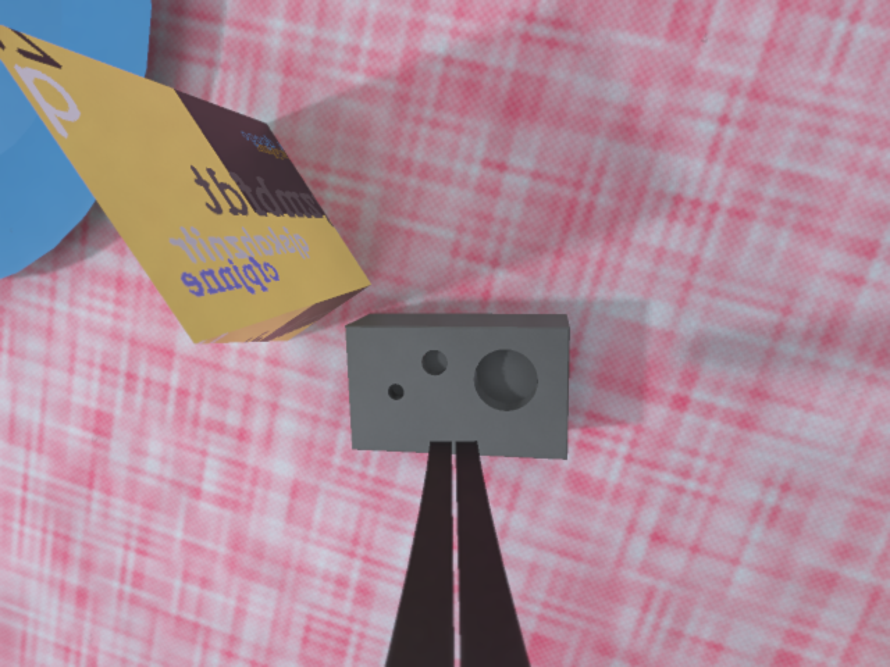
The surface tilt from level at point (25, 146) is 21°.
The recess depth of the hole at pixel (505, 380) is 0.3in.
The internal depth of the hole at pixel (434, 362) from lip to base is 0.2in.
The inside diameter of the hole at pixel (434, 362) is 0.3in.
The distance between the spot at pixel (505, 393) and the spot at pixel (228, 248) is 3.6in.
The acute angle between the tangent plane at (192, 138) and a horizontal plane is 90°.
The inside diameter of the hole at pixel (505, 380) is 0.7in.
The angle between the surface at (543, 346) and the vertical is 90°.
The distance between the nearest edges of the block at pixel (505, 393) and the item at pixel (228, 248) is 0.3in.
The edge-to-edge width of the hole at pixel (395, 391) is 0.2in.
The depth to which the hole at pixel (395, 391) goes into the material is 0.2in.
